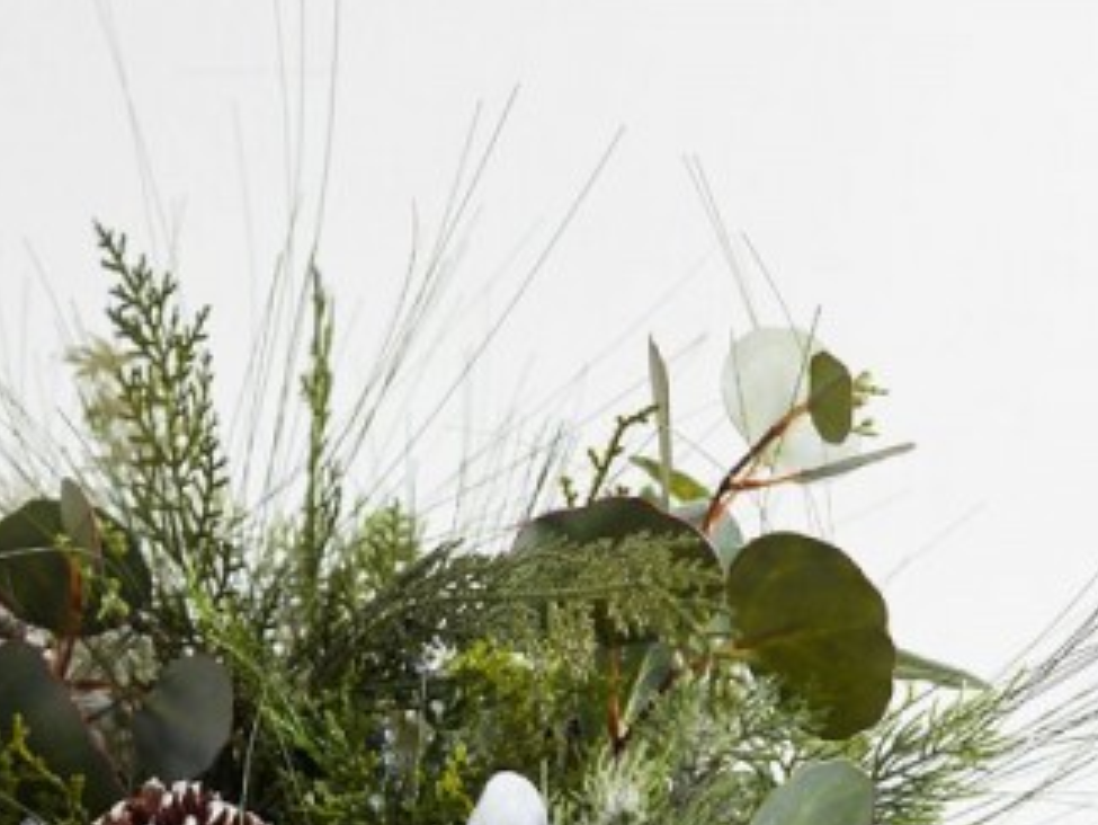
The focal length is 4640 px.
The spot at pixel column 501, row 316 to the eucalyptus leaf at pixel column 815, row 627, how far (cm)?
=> 40 centimetres
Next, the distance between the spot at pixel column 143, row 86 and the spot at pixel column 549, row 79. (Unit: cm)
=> 15 centimetres
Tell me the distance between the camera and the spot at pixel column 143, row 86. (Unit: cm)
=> 166 centimetres
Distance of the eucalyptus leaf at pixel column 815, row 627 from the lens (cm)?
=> 126 centimetres
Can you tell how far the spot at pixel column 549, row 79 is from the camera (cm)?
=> 167 centimetres
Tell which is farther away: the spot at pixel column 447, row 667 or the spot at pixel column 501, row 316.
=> the spot at pixel column 501, row 316
